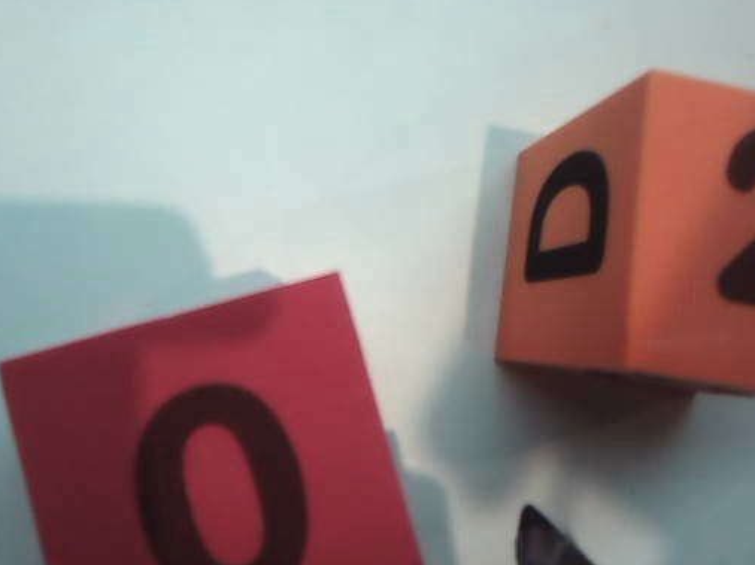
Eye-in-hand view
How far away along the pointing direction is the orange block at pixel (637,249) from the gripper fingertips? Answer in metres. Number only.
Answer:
0.033
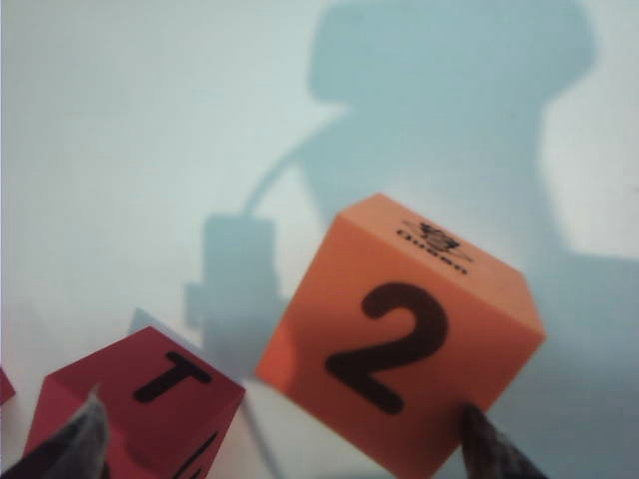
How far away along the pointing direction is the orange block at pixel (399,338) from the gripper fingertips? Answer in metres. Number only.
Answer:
0.018
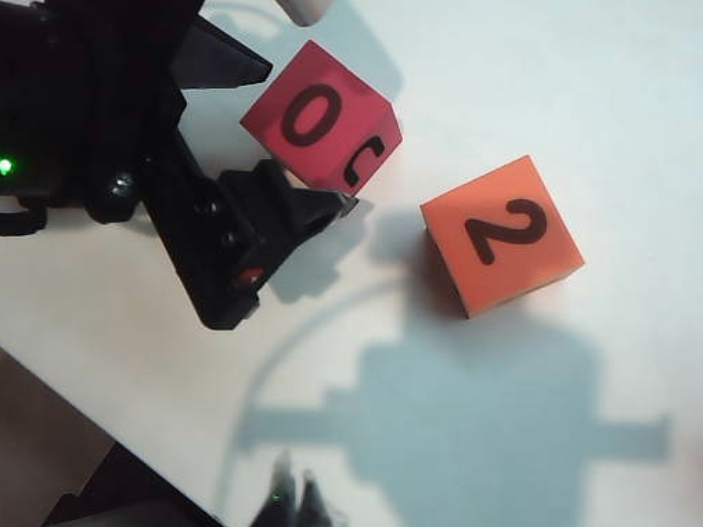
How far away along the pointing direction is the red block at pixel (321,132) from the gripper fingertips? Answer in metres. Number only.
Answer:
0.207
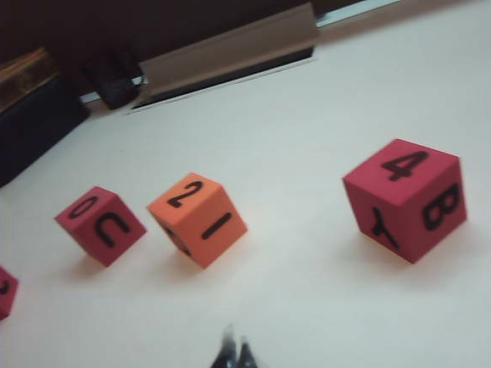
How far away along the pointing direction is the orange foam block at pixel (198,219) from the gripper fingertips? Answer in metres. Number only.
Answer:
0.185
